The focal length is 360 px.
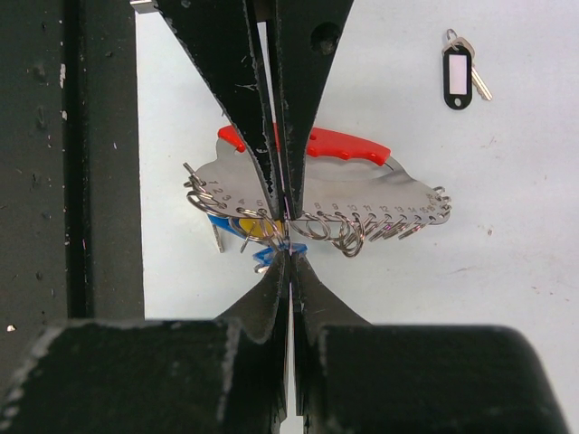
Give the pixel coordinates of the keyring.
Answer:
[380,194]

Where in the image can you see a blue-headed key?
(268, 256)

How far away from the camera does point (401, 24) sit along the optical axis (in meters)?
0.260

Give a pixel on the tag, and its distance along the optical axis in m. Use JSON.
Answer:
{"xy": [457, 75], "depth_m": 0.263}

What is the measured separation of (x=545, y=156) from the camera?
0.907 ft

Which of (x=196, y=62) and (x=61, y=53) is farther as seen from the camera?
(x=61, y=53)

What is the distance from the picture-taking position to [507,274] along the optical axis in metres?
0.265

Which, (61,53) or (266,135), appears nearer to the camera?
(266,135)

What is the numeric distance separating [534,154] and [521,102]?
0.137ft

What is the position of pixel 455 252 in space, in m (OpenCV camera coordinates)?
(0.118, 0.024, 0.258)

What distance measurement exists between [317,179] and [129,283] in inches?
5.43

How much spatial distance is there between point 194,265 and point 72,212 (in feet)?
0.265

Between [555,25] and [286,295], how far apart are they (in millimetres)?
336

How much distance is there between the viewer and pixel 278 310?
0.281 feet

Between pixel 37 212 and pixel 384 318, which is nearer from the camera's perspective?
pixel 37 212

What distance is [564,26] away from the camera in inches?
11.27

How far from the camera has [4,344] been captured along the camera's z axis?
20.3 cm

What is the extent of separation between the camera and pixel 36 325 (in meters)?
0.207

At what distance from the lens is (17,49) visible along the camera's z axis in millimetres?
210

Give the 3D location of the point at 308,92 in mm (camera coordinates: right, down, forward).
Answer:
(4, -37, 104)
